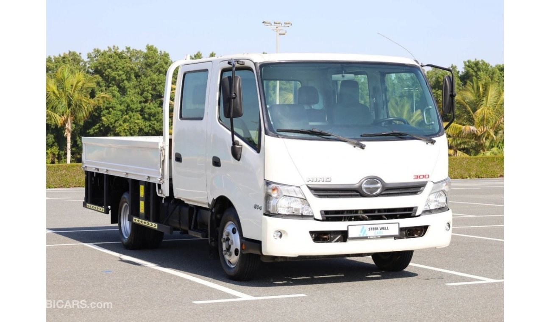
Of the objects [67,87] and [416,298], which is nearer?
[416,298]

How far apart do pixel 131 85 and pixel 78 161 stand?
363 inches

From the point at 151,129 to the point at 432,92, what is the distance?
57.0m

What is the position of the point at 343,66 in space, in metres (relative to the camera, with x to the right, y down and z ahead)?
(0.75, -1.05, 8.70)

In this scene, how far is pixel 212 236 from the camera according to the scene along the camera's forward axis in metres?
9.12

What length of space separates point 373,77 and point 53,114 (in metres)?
42.2

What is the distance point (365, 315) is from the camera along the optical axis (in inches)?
272

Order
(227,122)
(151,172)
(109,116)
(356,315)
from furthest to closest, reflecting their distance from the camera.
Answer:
(109,116)
(151,172)
(227,122)
(356,315)

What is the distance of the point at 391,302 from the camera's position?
746cm

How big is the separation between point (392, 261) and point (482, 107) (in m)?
36.1

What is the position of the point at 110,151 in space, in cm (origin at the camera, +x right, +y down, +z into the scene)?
(-261, -15, 1230)

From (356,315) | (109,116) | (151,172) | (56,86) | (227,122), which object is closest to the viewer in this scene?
(356,315)

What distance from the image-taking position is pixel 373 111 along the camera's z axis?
8.62m

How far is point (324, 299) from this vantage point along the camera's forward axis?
7668 millimetres

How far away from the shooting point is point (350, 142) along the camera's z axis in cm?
809

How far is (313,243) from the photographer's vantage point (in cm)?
793

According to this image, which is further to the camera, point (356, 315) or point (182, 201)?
point (182, 201)

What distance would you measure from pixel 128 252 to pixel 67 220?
5401 millimetres

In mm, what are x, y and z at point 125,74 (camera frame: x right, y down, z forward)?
(-12881, -7394, 66812)

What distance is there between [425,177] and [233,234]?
2.20m

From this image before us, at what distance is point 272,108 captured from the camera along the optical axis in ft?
26.9

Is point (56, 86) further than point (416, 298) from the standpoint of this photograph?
Yes

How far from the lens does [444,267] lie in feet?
32.1
